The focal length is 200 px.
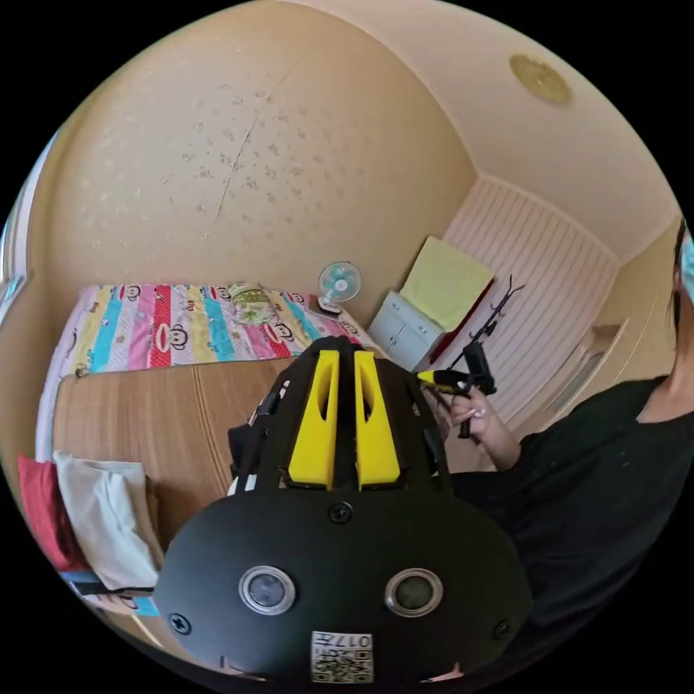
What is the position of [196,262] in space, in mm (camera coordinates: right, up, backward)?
(-1086, 647, -1098)

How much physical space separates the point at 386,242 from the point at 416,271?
70.4 centimetres

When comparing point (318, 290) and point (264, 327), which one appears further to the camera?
point (318, 290)

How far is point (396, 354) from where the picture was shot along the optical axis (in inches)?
104.54

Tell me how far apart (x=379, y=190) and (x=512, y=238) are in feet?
6.15

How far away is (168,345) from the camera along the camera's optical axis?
73.8cm

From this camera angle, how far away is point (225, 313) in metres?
1.16

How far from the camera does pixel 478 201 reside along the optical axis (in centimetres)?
207.4

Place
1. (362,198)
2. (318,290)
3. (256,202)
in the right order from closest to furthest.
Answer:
(256,202), (362,198), (318,290)

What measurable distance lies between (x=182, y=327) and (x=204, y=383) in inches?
16.51

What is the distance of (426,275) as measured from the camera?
8.168 feet

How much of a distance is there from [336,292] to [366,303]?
94.3 cm

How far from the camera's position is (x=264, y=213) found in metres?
1.19

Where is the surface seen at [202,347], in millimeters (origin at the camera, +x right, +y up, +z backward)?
(-745, 33, -861)

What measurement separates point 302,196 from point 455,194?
2.27 m

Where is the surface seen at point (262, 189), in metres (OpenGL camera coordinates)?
(-0.610, 1.137, -1.046)

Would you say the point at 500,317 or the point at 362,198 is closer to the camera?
the point at 362,198

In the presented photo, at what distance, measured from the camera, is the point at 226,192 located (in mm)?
918

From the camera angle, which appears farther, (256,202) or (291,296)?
(291,296)

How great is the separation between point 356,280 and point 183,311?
1.33 metres

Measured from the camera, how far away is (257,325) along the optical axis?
1.23 m

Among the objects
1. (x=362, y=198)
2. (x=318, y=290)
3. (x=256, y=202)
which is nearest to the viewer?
(x=256, y=202)

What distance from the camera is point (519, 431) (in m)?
1.89
